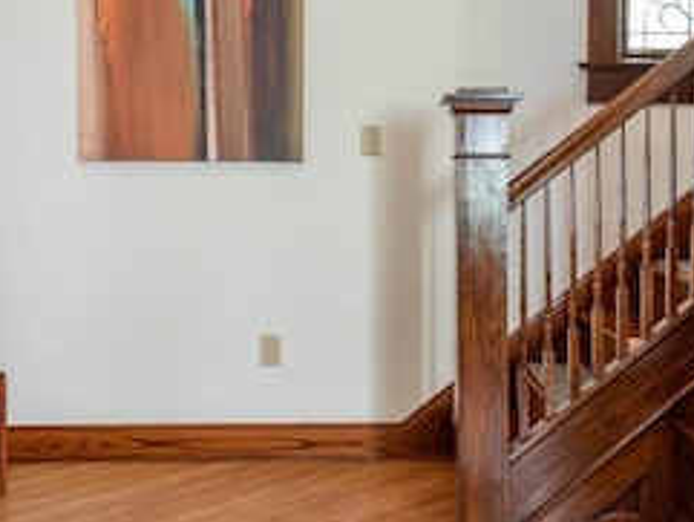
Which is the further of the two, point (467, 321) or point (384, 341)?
point (384, 341)

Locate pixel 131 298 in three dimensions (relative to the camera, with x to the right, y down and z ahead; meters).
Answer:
(-0.89, 0.15, 3.87)

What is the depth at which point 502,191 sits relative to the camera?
2.80 m

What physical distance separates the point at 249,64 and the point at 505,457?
1855mm

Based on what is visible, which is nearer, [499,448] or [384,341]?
[499,448]

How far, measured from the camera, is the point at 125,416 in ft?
12.8

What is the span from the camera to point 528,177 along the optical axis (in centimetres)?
283

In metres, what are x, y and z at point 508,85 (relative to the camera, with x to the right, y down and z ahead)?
(0.66, -0.73, 3.83)

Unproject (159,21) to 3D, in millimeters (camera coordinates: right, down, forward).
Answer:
(-758, -972, 3730)

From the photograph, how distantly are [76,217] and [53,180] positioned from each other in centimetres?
18

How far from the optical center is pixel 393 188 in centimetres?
385

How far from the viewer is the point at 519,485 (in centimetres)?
289

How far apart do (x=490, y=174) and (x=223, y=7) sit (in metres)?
1.52

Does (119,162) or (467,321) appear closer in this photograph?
(467,321)

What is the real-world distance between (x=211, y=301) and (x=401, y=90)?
1165 mm

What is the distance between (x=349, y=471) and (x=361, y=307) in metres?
0.65

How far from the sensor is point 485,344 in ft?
9.24

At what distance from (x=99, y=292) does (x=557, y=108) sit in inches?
80.1

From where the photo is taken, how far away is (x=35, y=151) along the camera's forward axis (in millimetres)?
3799

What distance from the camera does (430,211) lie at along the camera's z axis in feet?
12.7

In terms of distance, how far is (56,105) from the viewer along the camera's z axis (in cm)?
378
